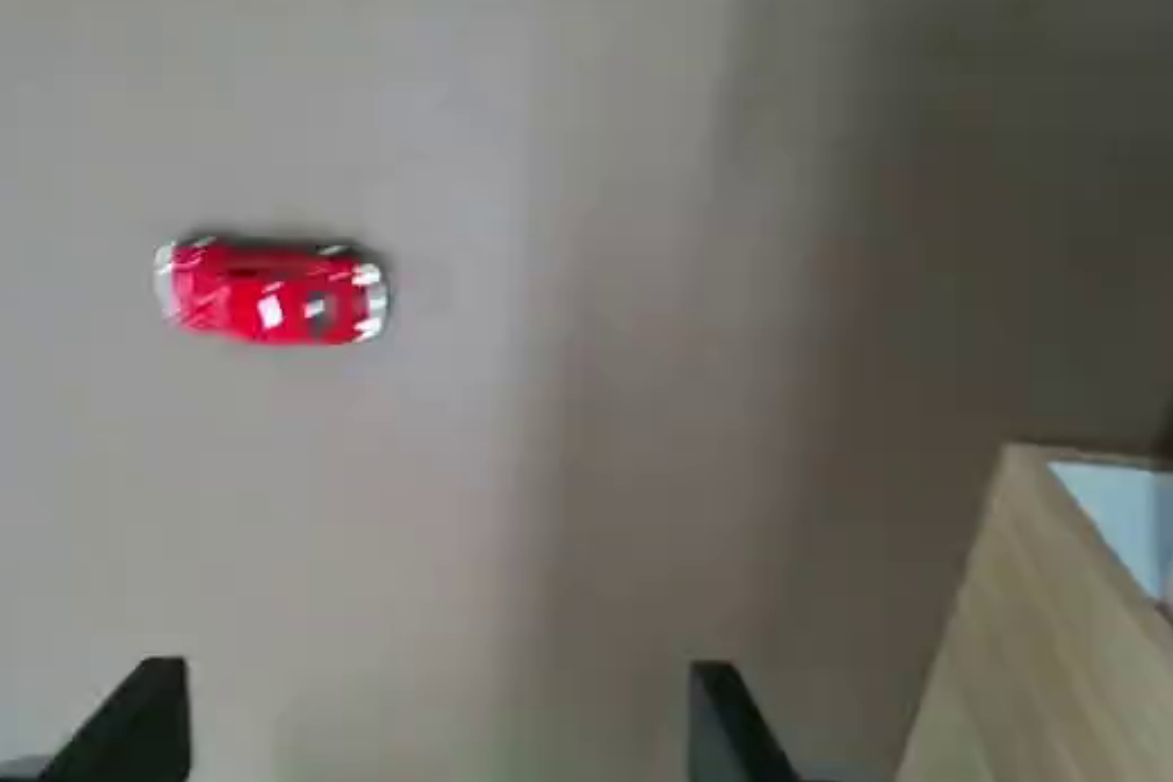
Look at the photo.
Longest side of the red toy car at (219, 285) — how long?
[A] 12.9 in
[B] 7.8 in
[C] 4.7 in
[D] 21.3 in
C
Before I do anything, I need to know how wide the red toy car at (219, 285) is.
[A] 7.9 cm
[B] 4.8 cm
B
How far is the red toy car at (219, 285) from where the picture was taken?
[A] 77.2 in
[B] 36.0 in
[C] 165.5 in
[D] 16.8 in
D
